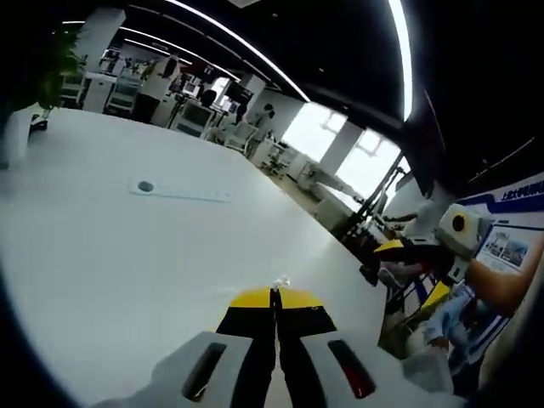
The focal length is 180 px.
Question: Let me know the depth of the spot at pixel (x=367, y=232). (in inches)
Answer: 30.5 inches

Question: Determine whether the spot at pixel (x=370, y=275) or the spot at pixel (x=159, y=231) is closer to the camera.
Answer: The spot at pixel (x=159, y=231)

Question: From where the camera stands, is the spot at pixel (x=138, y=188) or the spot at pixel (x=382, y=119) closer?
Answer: The spot at pixel (x=138, y=188)

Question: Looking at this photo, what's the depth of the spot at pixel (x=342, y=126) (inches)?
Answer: 183.5 inches

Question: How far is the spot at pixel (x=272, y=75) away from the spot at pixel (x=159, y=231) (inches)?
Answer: 245.9 inches

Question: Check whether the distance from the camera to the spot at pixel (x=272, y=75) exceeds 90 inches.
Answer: Yes

